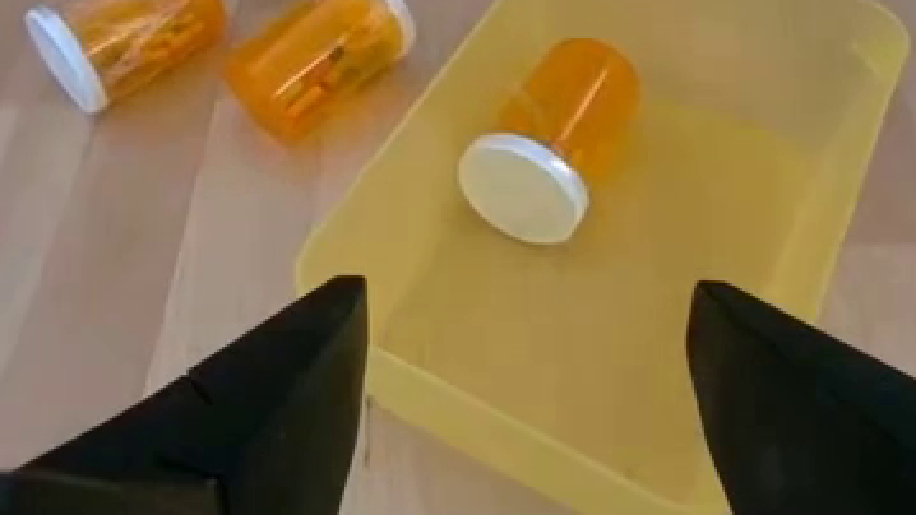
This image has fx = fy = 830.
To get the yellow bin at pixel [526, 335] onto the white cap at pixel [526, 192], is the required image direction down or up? up
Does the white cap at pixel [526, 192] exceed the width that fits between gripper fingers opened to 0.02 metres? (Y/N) Y
